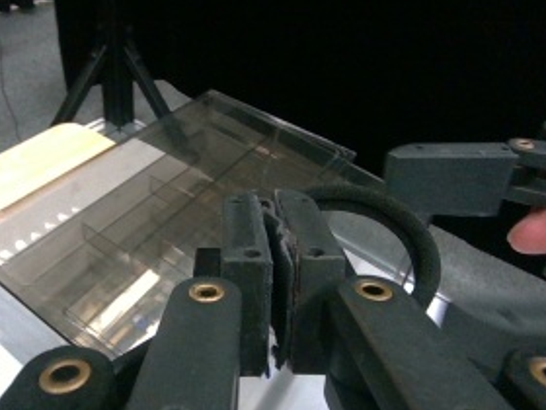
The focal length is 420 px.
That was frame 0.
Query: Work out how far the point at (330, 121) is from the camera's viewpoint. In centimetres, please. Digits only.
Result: 117.4
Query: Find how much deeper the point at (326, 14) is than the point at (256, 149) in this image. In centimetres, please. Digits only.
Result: 68.3
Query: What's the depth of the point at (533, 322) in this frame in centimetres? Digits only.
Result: 7.7
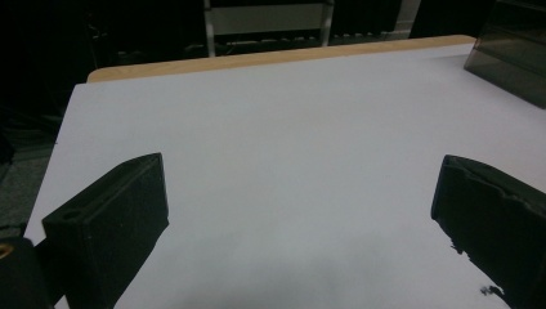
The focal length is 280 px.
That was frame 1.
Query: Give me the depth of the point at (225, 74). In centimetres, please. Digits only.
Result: 39.9
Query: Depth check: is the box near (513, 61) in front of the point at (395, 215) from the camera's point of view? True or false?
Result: false
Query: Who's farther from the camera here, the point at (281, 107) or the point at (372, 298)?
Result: point at (281, 107)
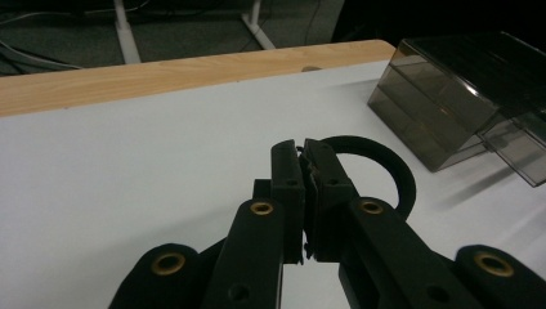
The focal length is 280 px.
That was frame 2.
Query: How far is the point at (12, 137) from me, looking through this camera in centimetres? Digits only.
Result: 26.3
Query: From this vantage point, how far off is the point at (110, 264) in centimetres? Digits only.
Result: 20.9
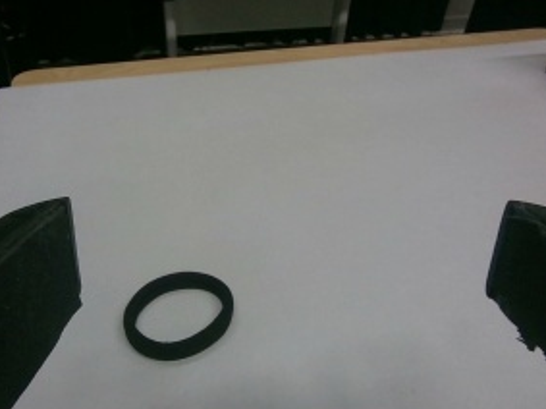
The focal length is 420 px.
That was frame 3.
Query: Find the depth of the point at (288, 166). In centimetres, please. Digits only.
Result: 30.4
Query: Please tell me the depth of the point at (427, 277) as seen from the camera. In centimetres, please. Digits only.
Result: 23.1
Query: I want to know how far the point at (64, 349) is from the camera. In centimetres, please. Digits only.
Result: 17.9
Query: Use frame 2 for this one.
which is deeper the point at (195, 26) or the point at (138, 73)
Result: point at (195, 26)
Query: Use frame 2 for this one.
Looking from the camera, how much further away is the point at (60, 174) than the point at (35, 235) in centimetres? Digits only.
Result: 3.6
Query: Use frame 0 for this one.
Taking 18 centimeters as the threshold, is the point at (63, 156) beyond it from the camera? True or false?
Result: true
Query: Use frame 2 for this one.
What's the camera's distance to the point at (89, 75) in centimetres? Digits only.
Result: 36.4
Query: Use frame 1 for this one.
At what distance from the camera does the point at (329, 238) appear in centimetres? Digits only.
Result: 20.2
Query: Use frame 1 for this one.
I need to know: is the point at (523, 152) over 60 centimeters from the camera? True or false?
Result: false
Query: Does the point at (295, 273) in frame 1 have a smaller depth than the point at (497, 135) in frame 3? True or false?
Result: true
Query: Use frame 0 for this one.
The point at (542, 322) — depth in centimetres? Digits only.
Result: 7.8
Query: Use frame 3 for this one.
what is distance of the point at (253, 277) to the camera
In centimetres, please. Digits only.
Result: 22.1
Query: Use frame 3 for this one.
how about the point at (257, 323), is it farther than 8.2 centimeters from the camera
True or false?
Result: true
